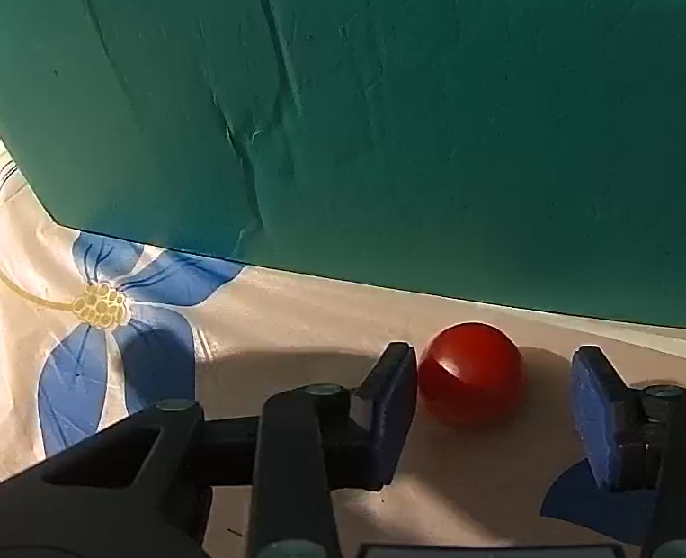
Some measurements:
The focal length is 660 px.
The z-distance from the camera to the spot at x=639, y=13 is 3.9 inches.
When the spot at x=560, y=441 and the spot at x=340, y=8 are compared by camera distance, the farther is the spot at x=560, y=441.
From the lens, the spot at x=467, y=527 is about 6.1 inches away.
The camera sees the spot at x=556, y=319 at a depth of 7.2 inches.
